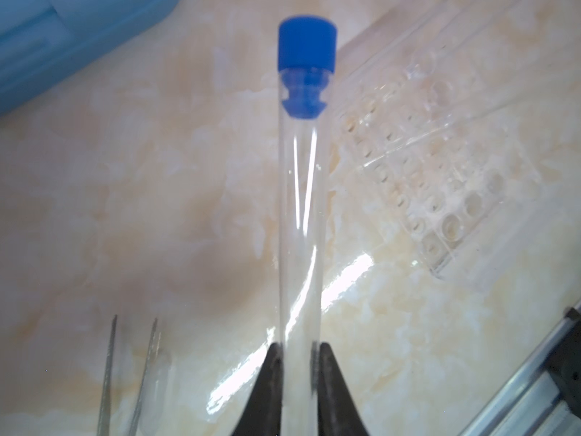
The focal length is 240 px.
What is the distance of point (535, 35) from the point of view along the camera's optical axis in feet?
0.587

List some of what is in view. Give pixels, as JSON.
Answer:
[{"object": "blue-capped tube", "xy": [300, 207]}]

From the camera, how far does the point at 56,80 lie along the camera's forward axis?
0.128 m

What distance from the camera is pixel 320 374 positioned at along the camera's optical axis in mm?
76

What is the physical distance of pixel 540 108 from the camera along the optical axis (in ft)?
0.593

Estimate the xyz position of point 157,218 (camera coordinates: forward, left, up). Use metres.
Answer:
(0.138, 0.073, 0.000)

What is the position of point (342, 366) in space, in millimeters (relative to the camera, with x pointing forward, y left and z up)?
(157, -34, -90)

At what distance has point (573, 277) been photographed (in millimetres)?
189

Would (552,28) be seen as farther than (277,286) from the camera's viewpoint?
Yes

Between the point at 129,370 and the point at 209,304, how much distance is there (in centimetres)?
5.3

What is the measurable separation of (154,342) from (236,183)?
9.5cm

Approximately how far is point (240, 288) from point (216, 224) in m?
0.038

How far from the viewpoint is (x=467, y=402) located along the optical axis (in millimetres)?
174

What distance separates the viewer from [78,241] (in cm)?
13.2

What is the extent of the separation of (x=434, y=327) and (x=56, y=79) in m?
0.262

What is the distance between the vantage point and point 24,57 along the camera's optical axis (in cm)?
11.6

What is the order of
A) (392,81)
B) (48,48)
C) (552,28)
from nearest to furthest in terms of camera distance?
(48,48) < (392,81) < (552,28)
